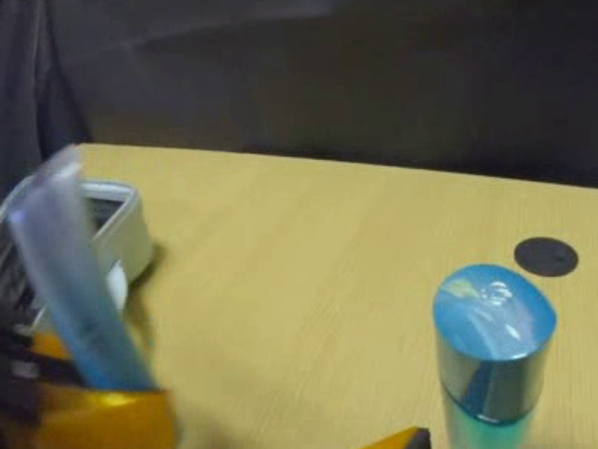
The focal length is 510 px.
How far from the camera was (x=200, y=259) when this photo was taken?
0.474 m

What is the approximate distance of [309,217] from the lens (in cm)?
50.4

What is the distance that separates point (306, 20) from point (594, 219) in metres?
0.411

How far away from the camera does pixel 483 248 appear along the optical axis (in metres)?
0.406

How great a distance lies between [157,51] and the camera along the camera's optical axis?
707mm

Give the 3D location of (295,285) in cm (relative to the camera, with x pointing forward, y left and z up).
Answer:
(41.1, 0.4, -5.7)

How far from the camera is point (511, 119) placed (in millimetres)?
475

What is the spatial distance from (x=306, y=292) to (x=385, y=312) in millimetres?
72

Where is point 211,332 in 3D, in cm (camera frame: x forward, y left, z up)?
(38.0, 7.7, -9.3)

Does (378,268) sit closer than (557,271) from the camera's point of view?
No

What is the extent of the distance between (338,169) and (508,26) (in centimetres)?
27.2

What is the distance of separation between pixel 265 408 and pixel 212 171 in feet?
1.359

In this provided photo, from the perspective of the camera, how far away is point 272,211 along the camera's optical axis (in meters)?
0.528

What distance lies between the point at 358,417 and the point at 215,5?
0.569 meters

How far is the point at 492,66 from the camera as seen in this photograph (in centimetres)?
45.0

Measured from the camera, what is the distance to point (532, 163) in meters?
0.491

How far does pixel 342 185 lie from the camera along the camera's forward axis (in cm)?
55.3

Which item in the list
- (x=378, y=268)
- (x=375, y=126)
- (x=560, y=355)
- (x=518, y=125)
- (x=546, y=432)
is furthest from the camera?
(x=375, y=126)

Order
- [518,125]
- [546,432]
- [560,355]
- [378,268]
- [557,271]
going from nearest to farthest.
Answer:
[546,432], [560,355], [557,271], [378,268], [518,125]

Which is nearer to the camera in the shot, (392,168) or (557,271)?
(557,271)

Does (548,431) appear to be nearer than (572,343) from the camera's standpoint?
Yes

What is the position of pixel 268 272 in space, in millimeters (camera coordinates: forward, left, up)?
(434, 29, -47)

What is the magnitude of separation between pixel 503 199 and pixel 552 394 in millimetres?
274
